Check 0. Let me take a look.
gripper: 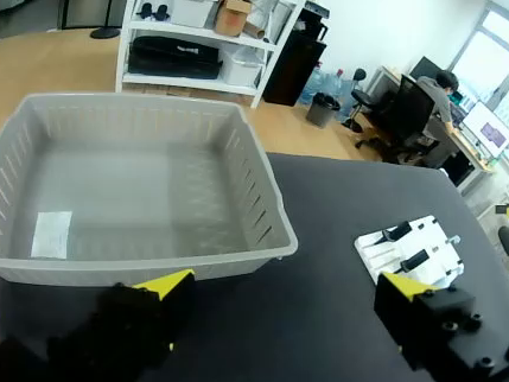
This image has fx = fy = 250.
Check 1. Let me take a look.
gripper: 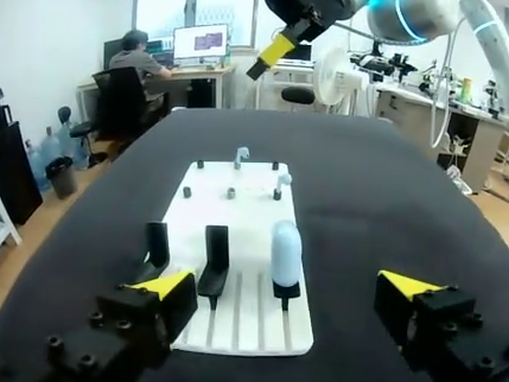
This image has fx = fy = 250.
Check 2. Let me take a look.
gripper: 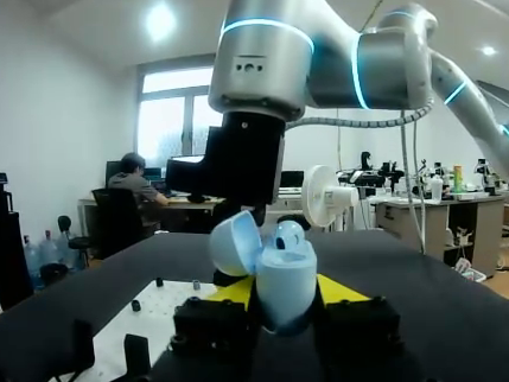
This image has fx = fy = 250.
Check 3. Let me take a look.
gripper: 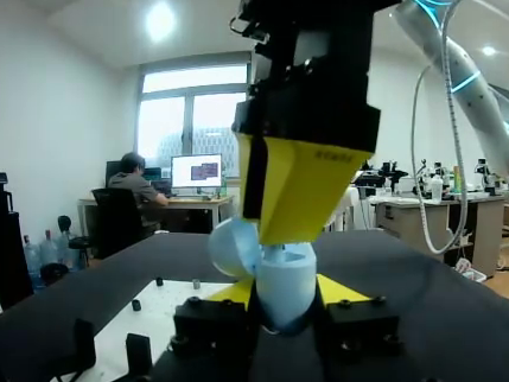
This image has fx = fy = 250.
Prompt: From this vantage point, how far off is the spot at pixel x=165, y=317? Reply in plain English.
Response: It's 9.8 inches away.

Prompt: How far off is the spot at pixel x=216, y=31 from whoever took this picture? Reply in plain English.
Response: It's about 88.4 inches away.

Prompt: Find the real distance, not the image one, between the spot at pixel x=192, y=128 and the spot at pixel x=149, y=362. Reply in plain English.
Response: Somewhere around 119.3 inches.

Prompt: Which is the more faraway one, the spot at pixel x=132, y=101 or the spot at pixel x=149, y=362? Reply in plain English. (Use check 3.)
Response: That's the spot at pixel x=132, y=101.

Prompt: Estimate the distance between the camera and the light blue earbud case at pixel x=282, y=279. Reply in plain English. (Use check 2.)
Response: Depth: 3.6 inches.

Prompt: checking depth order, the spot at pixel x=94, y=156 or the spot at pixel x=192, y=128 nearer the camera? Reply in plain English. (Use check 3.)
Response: Should be the spot at pixel x=94, y=156.

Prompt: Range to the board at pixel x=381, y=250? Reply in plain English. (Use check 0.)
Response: The depth is 14.0 inches.

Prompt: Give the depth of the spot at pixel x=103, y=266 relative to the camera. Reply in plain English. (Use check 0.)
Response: Depth: 6.3 inches.

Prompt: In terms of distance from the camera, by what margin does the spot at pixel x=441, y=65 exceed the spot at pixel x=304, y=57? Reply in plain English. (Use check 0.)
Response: The spot at pixel x=441, y=65 sits 16.4 inches further back.

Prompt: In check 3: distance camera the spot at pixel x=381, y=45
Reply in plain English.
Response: The camera is 91.0 inches from the spot at pixel x=381, y=45.

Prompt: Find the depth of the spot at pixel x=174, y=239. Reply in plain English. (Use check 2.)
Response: Around 26.4 inches.

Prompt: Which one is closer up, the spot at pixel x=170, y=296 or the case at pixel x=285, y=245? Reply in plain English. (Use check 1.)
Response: It's the spot at pixel x=170, y=296.

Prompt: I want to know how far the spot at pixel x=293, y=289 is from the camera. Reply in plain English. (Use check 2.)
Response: Around 3.6 inches.

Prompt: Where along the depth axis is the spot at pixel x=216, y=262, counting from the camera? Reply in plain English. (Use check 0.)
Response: About 7.6 inches from the camera.

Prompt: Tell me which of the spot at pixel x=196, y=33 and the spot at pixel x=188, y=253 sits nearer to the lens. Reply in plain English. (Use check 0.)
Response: Should be the spot at pixel x=188, y=253.

